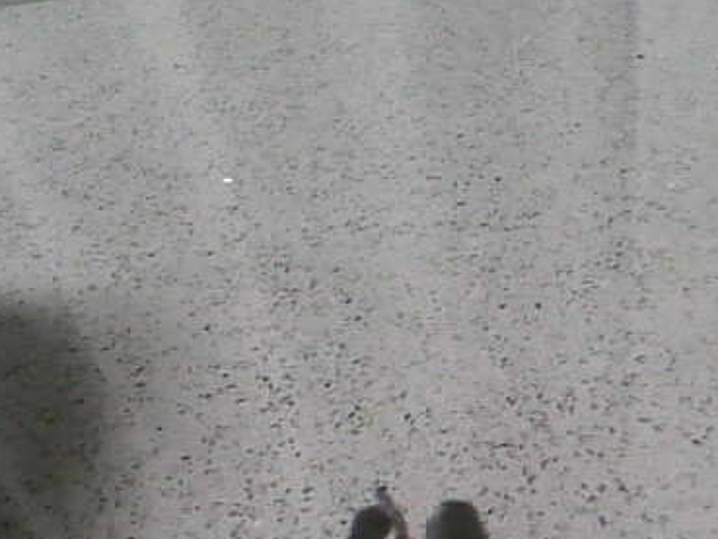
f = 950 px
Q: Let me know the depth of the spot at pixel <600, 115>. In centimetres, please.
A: Approx. 39.6 centimetres
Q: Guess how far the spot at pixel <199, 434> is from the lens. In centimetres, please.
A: Approx. 28.3 centimetres
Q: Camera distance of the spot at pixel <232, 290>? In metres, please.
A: Approx. 0.339 metres
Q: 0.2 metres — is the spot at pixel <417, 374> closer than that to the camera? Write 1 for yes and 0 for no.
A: 0
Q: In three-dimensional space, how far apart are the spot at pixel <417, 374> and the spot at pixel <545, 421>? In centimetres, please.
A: Approx. 4.4 centimetres
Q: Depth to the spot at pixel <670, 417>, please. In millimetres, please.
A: Approx. 258 millimetres
